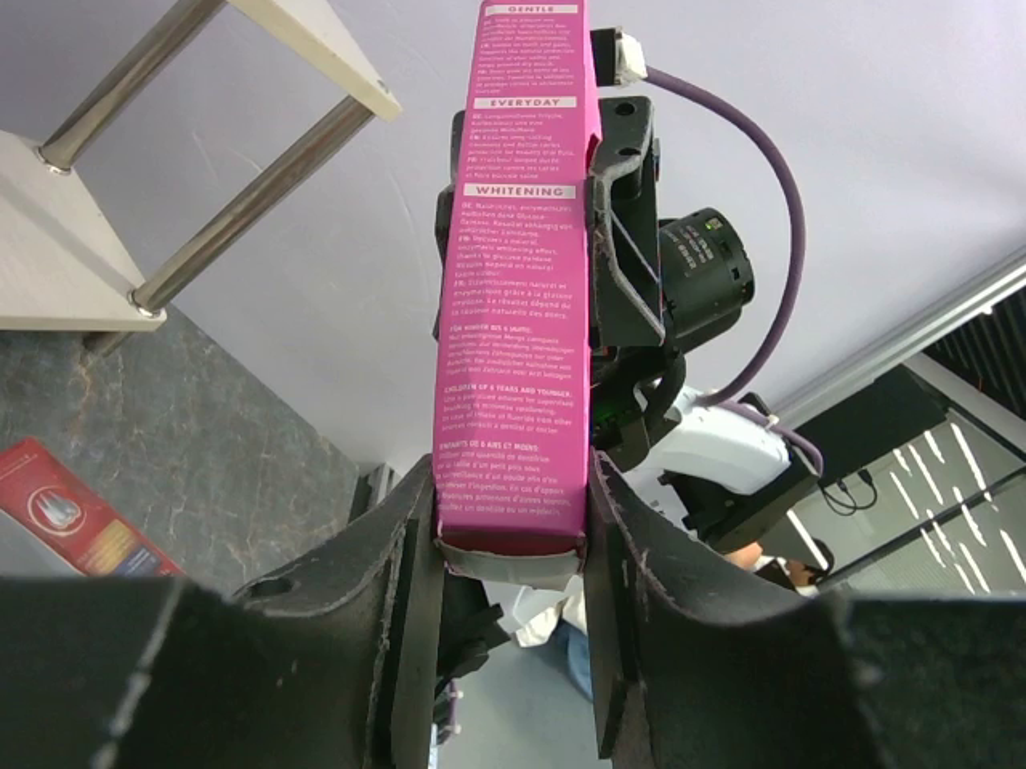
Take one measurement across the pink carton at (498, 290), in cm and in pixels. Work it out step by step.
Actual span ≈ 3.2 cm
Opposite edges: (443, 289), (588, 294)
Apparent span = sqrt((588 - 443)^2 + (294 - 289)^2) = 145 px
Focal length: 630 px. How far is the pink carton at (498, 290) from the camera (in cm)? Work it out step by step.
Distance = focal length * actual span / apparent span = 630 * 3.2 / 145 = 13.9 cm
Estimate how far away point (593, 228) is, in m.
0.144
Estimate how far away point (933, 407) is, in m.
0.985
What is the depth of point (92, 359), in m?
0.549
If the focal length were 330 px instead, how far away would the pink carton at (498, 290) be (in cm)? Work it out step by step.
Distance = focal length * actual span / apparent span = 330 * 3.2 / 145 = 7.3 cm
